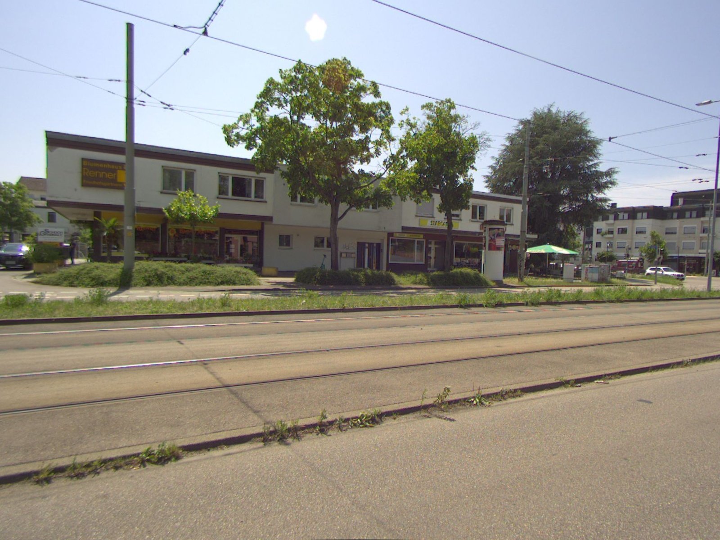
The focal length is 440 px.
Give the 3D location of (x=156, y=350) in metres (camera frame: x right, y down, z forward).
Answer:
(-3.09, 1.18, 6.74)

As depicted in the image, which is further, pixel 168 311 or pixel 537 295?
pixel 537 295

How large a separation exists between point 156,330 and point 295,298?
169 inches

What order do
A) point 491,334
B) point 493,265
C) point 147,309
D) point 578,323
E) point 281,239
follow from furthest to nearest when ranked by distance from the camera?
point 281,239 > point 493,265 > point 578,323 > point 147,309 > point 491,334

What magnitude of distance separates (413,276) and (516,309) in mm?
12339

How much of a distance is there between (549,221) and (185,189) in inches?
1615

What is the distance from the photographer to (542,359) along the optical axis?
6973mm

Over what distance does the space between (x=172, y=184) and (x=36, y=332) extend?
66.4 ft

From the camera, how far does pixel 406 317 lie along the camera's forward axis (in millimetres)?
11102

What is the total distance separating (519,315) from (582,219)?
43.1m

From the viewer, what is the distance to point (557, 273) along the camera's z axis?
41475 mm

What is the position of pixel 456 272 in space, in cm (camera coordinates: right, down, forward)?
(585, 17, 2699)

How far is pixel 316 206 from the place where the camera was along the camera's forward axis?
3025 centimetres

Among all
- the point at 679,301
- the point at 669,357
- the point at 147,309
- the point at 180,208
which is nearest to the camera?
the point at 669,357

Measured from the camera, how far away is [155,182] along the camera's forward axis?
25390mm

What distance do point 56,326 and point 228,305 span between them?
11.3 feet

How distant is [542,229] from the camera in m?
48.4

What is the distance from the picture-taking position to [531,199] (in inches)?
1984

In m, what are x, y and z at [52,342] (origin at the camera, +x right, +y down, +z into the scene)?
(-4.89, 1.11, 7.07)

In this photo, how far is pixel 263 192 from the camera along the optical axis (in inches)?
1123

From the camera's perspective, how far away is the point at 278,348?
7.25 m

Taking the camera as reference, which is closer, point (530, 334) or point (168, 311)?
point (530, 334)

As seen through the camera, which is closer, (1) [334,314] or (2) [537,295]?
(1) [334,314]
